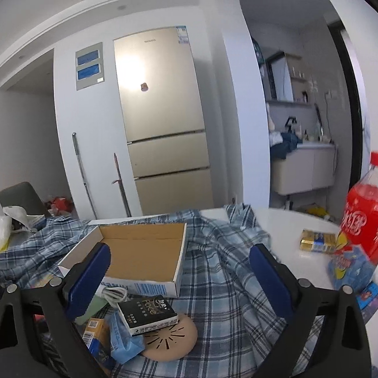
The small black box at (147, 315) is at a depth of 0.17m.
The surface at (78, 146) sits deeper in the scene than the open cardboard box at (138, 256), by 1.21m.
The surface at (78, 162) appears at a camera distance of 1.60m.
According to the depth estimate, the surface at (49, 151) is 2.58m from the camera.
